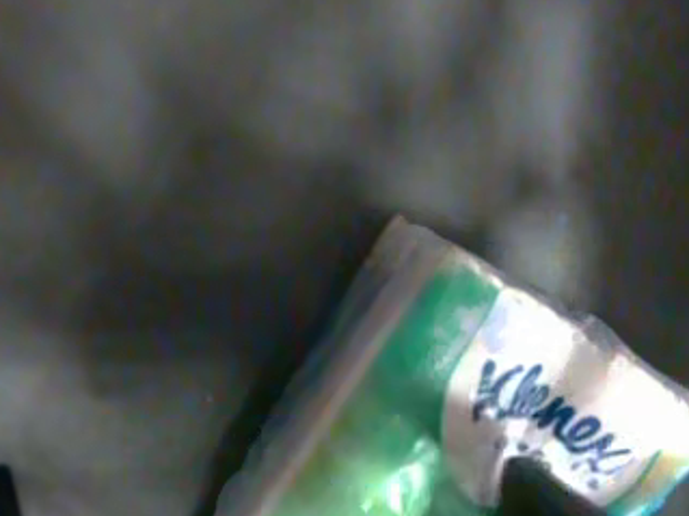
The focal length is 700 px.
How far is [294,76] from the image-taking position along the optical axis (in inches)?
4.24

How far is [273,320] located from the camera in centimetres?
11.4

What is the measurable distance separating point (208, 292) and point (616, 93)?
7.3 centimetres

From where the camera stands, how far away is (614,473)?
10.3 cm

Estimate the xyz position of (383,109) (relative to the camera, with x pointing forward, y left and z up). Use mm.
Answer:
(111, -6, 23)

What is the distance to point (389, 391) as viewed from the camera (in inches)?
3.71

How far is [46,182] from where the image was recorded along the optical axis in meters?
0.103

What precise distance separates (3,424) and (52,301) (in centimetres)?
2.2

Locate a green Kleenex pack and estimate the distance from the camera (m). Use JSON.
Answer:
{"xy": [478, 400], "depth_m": 0.096}

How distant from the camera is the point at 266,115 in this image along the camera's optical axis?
0.108 meters

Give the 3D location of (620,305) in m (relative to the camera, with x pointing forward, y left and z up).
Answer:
(0.121, -0.045, -0.008)

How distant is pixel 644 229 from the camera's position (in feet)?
0.383

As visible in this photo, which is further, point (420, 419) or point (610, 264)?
point (610, 264)

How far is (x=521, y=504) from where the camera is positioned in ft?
0.290

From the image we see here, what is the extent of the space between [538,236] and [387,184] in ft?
0.090

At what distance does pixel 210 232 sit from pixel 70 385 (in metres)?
0.034

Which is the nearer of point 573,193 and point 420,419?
point 420,419
